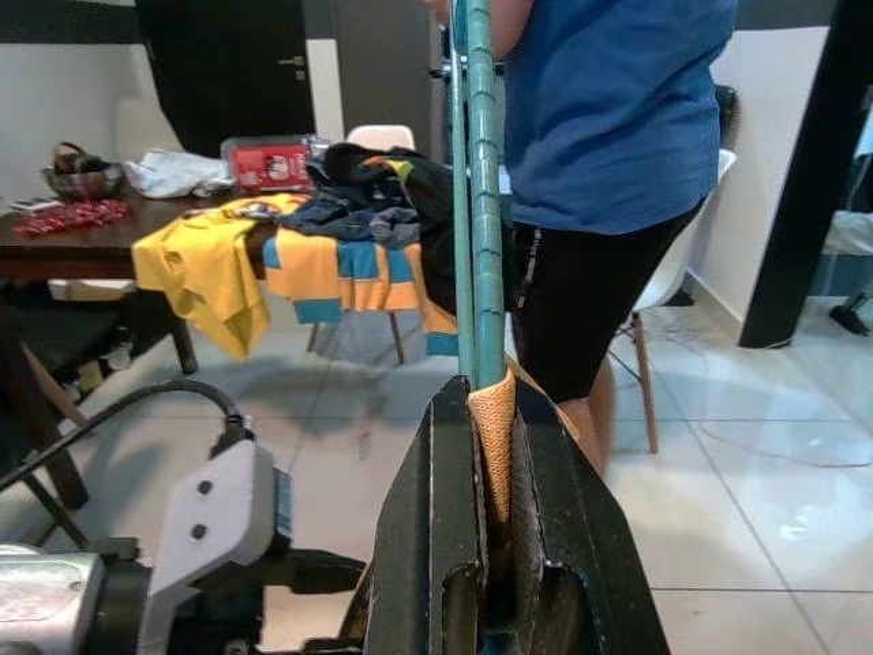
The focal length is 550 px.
Q1. Taking the grey cloth seen at <392, 225> as the fixed target, in which direction, right or left, must the blue-grey garment seen at <614, 109> travel within the frame?
A1. left

Q2. compared to the grey cloth seen at <392, 225>, is the blue-grey garment seen at <614, 109> farther from or closer to the camera?
A2. closer

Q3. Is the grey cloth seen at <392, 225> too wide for fingers limited to a 40mm opening?
A3. yes

